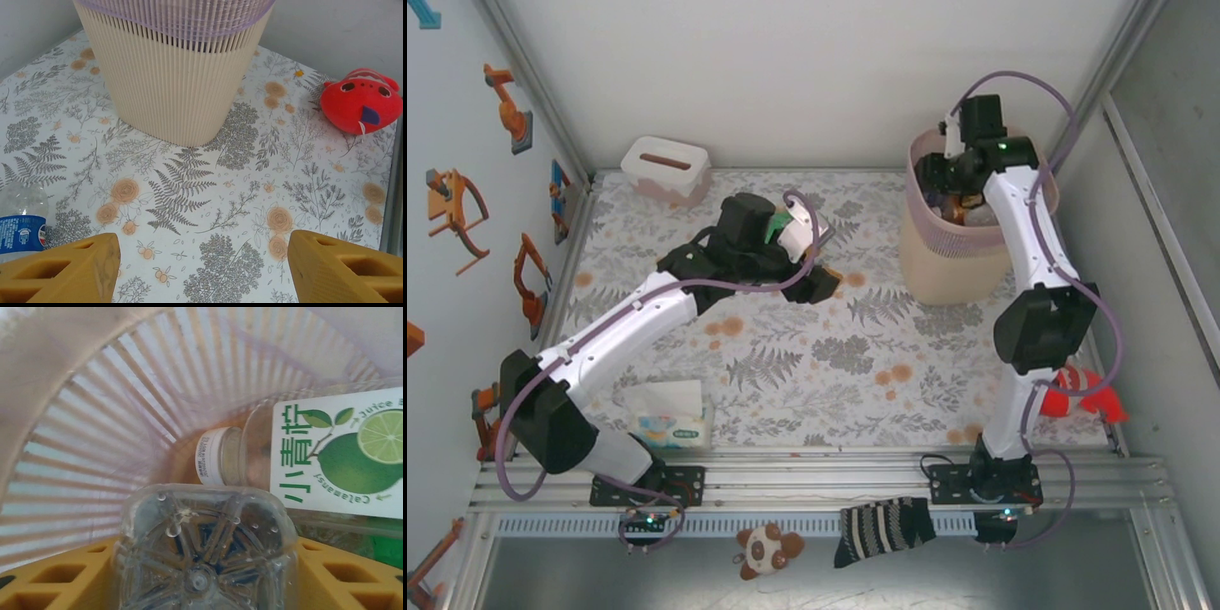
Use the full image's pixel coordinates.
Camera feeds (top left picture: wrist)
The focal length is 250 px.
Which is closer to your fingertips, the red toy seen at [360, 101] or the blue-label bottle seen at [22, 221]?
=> blue-label bottle
